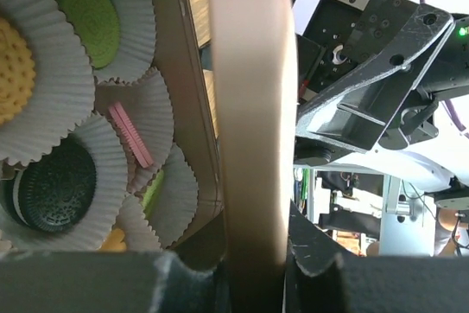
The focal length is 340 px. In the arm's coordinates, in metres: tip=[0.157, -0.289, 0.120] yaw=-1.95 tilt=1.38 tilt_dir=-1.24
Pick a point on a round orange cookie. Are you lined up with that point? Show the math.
Round orange cookie: at (10, 73)
Where the gripper would land if lowered vertically: (70, 181)
Gap right in the picture ≈ -0.024 m
Gap up in the picture ≈ 0.054 m
Picture right, in the arm's axes = (cos(yaw), sin(yaw)) = (cos(-1.95), sin(-1.95)) = (-0.370, -0.929)
Picture up, in the arm's axes = (-sin(yaw), cos(yaw)) = (0.929, -0.370)
Move = gap right · picture right + gap up · picture up = -0.024 · (-0.370, -0.929) + 0.054 · (0.929, -0.370) = (0.059, 0.002) m
Goal = tip + move = (0.157, -0.289) + (0.059, 0.002) = (0.216, -0.287) m
Length of the move = √(0.059² + 0.002²) = 0.059 m
Lined up (within 0.02 m)? 0.059 ≥ 0.02, so no
